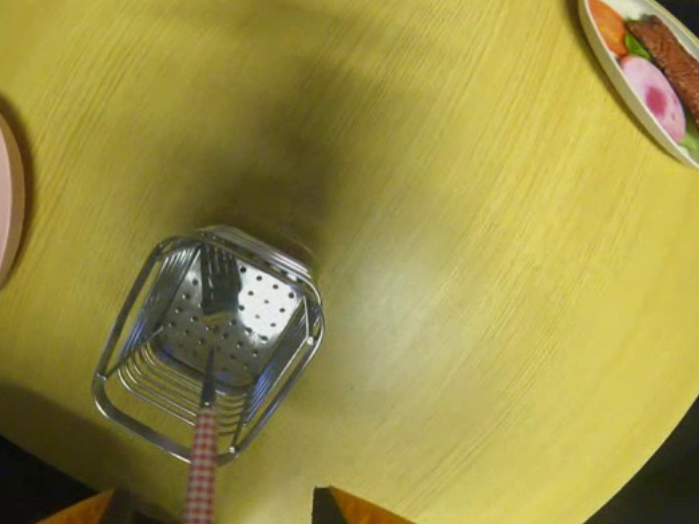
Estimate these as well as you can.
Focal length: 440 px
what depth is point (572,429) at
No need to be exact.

Depth: 30 cm.

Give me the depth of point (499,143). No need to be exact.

Close to 26 cm.

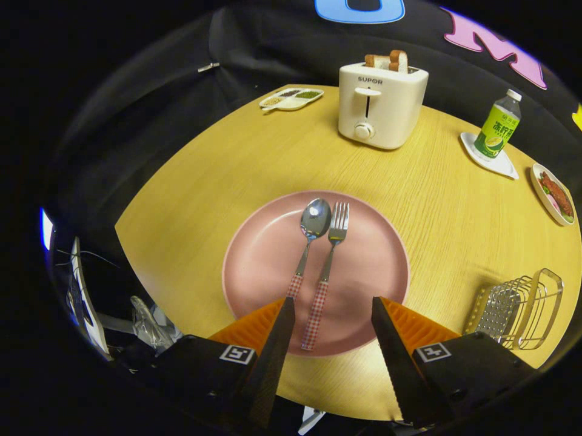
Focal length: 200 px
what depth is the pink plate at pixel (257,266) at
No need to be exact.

Depth: 22 cm.

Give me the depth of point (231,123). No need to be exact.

Close to 47 cm.

